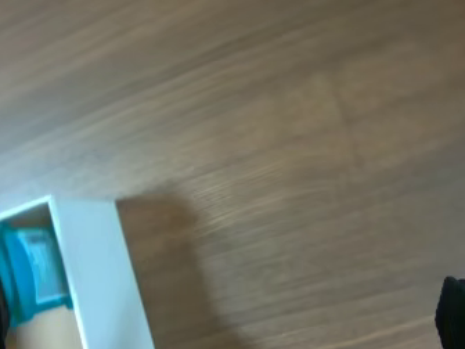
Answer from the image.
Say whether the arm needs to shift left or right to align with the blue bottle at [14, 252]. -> left
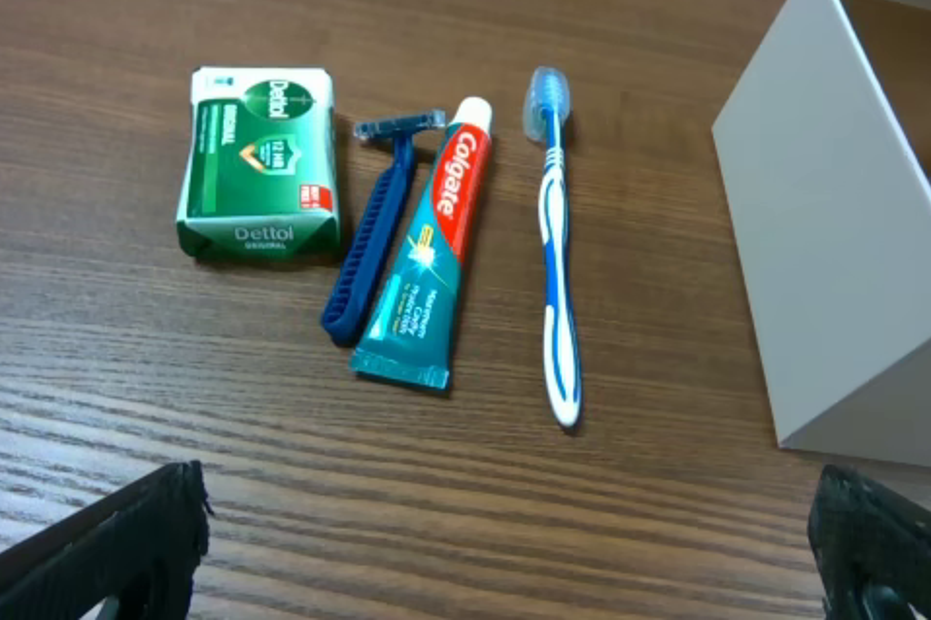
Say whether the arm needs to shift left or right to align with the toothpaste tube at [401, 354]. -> left
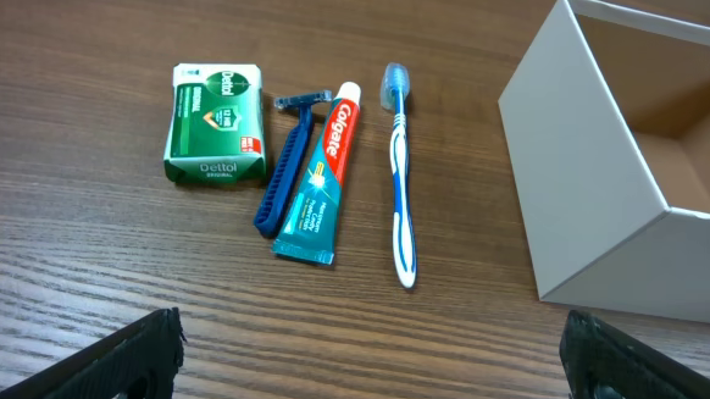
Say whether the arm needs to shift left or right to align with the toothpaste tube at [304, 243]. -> left
